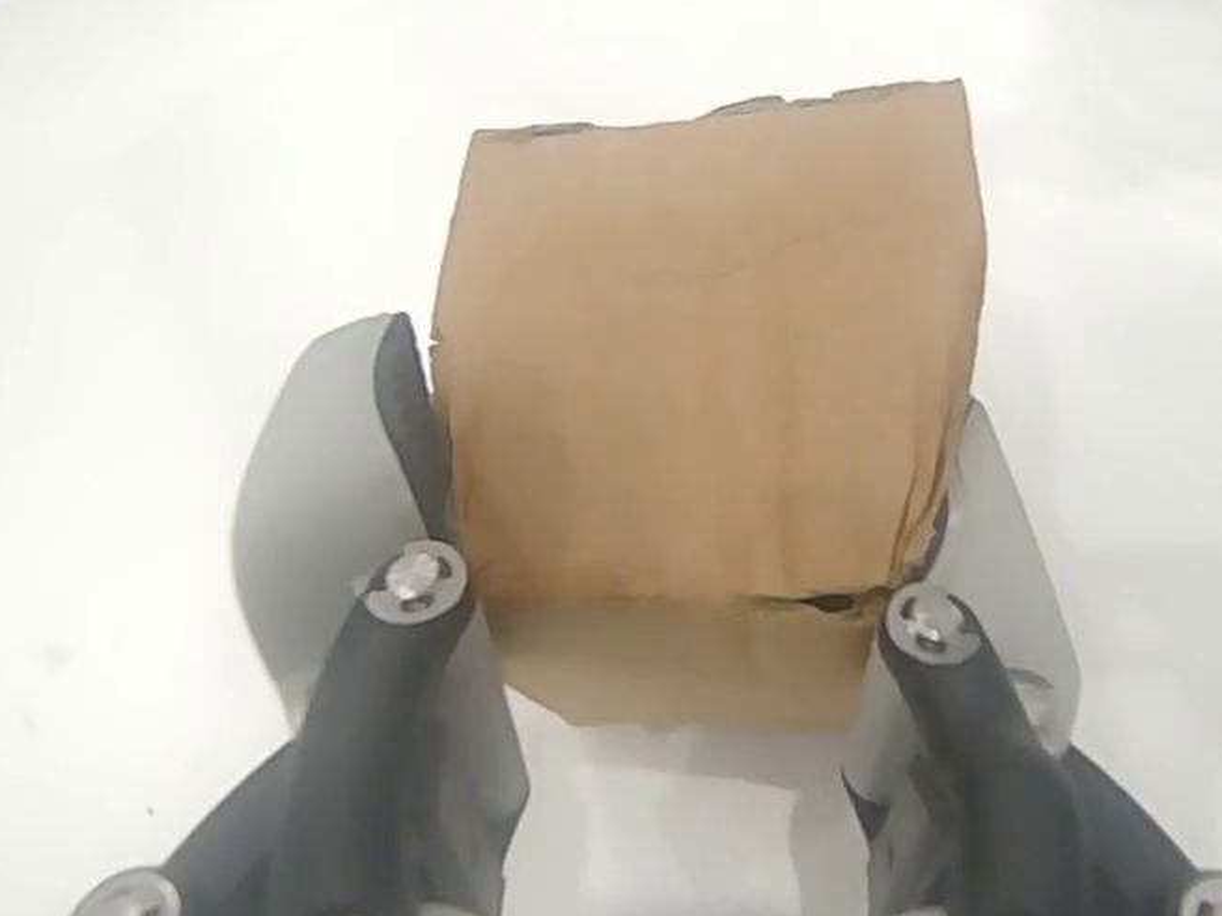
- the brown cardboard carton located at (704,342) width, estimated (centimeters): 6.8
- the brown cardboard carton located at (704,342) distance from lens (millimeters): 122
